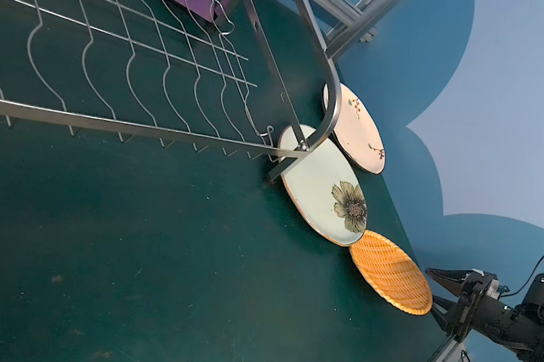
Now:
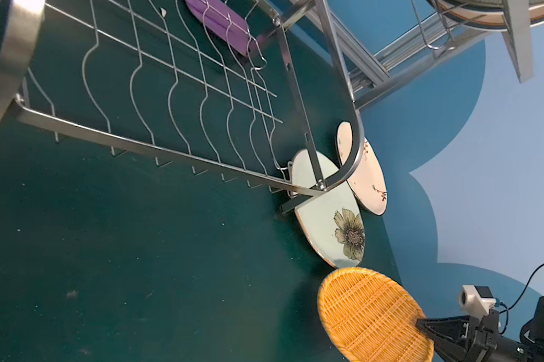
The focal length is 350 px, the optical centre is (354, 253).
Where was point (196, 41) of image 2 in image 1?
[152, 11]
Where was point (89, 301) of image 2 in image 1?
[74, 284]
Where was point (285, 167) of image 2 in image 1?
[265, 133]
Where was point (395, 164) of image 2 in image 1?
[389, 118]
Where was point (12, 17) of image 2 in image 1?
out of view
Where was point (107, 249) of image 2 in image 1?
[87, 232]
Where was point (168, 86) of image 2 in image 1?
[124, 60]
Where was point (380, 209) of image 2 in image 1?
[378, 168]
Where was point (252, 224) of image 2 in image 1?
[238, 194]
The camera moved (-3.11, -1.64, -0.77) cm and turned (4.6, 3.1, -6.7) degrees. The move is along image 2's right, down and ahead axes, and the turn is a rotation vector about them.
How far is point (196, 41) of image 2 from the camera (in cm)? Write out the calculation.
Same point in image 1: (152, 11)
Lens distortion: small, but non-square pixels can throw off triangulation
Depth by eye ≈ 43.4 cm
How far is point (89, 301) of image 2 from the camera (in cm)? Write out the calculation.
Same point in image 1: (74, 284)
Lens distortion: small
Corrected for the turn = (74, 284) rotated by (-4.6, -3.1, 6.7) degrees = (36, 279)
Shift in x = 36 - 89 = -53 px
Pixels from centre = 36 - 354 = -318 px
Depth = (focal length × move right - pixels from centre × move ahead) / shift = (350 × (-3.11) - (-318) × (-0.77)) / (-53) = (-1088.5 - 244.86) / (-53) = -1333.36 / (-53) = 25.2 cm
